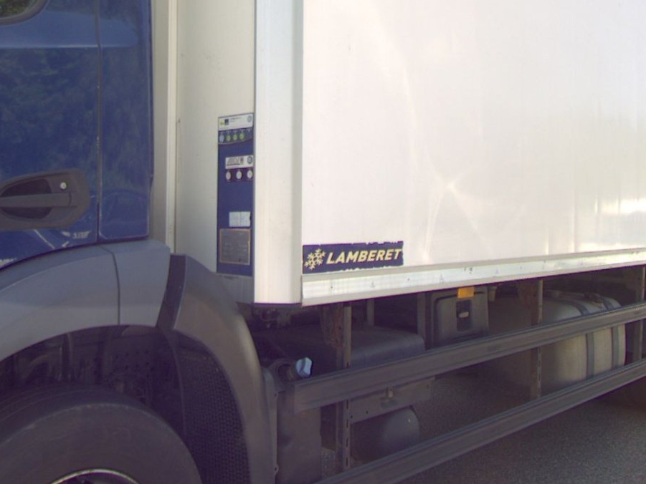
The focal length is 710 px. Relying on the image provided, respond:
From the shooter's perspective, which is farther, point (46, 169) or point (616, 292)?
point (616, 292)

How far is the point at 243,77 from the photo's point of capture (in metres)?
2.66

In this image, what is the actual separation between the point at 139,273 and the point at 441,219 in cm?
127

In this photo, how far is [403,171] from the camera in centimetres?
286

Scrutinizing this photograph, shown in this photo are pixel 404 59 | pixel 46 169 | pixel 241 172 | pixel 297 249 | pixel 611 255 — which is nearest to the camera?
pixel 46 169

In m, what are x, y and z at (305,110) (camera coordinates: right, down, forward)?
(-0.06, -0.43, 2.43)

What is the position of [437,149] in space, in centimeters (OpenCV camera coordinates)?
(47, -37, 306)

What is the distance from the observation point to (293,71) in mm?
2436

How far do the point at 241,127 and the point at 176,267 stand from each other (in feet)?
2.05

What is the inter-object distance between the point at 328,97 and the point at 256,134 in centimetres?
28

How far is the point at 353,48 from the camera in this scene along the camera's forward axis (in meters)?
2.57

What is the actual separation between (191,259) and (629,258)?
300cm

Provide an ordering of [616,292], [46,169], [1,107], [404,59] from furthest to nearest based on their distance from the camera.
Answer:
[616,292] → [404,59] → [46,169] → [1,107]

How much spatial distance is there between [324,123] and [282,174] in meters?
0.25

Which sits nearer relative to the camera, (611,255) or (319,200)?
(319,200)

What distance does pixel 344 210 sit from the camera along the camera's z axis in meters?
2.61

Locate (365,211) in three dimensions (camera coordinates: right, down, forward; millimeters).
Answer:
(153, -111, 2698)

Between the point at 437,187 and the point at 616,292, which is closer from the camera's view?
the point at 437,187

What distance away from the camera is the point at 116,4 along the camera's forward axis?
1983 millimetres

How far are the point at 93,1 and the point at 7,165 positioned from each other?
0.53m

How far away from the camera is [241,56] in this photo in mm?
2609

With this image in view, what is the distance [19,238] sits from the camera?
5.80 ft

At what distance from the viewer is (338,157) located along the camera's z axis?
8.34 ft
